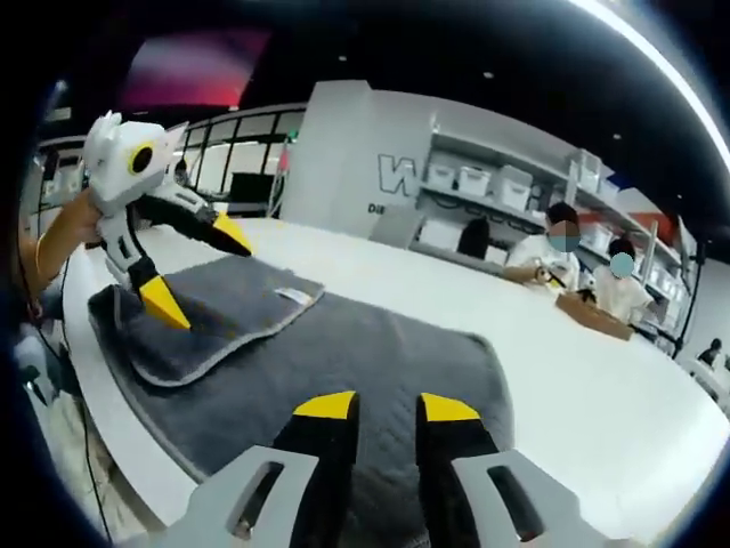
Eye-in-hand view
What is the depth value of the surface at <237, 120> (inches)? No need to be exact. 124 in
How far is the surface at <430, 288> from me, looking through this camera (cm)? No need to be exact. 60 cm
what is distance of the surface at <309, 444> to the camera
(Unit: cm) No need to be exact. 6 cm
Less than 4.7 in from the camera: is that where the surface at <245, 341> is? no
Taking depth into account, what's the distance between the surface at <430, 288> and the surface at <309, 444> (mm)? 560 mm
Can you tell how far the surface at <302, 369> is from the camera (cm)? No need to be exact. 21 cm
